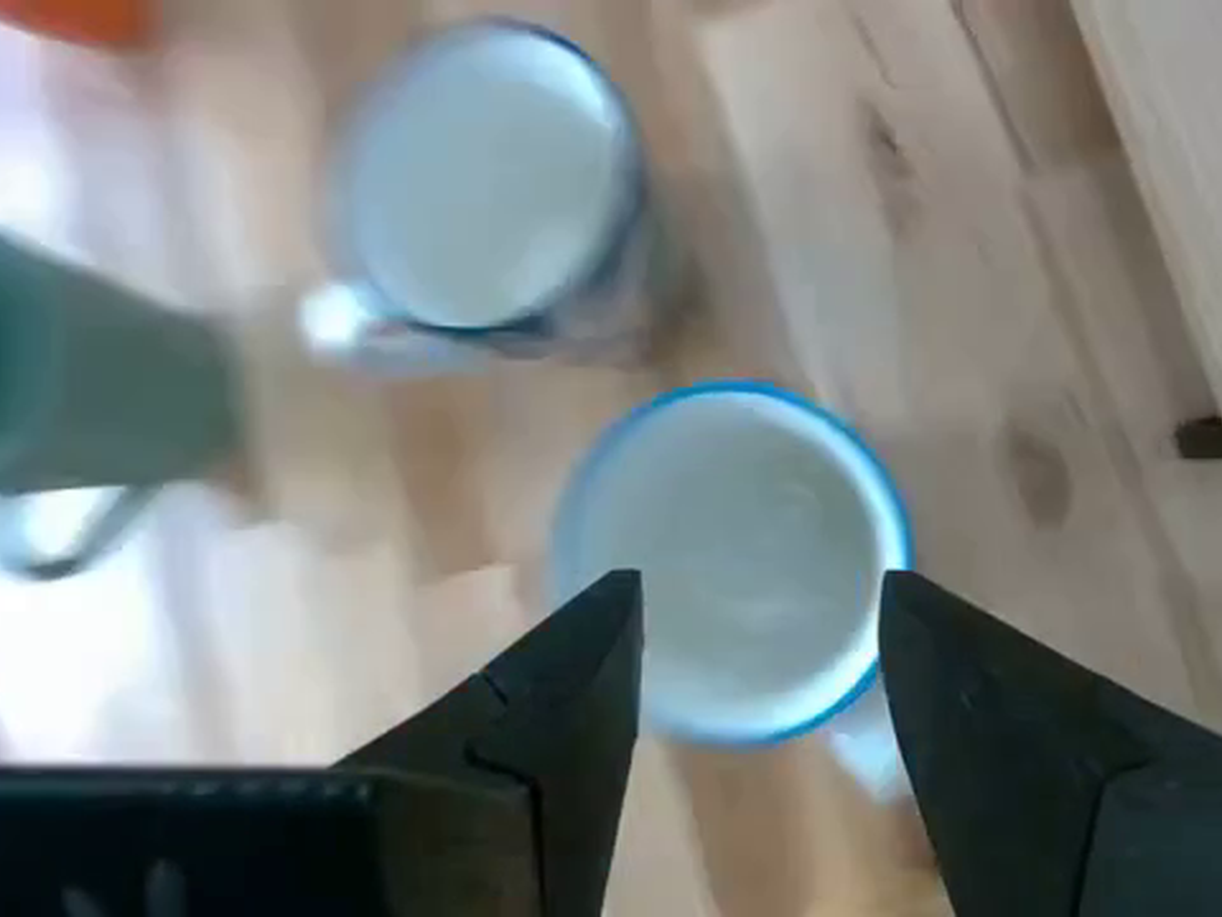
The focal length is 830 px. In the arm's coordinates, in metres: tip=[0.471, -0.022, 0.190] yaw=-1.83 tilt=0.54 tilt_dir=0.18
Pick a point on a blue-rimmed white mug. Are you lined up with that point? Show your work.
Blue-rimmed white mug: at (734, 566)
Where the gripper would land: (839, 594)
Offset right in the image ≈ -0.028 m
Offset up in the image ≈ 0.007 m
Image right, in the arm's axes = (cos(yaw), sin(yaw)) = (cos(-1.83), sin(-1.83)) = (-0.256, -0.967)
Image up, in the arm's axes = (-sin(yaw), cos(yaw)) = (0.967, -0.256)
Move = offset right × image right + offset up × image up = -0.028 × (-0.256, -0.967) + 0.007 × (0.967, -0.256) = (0.014, 0.025) m
Target = tip + move = (0.471, -0.022) + (0.014, 0.025) = (0.485, 0.003) m
Length of the move = √(0.014² + 0.025²) = 0.029 m
Lined up (within 0.02 m)? 0.029 ≥ 0.02, so no
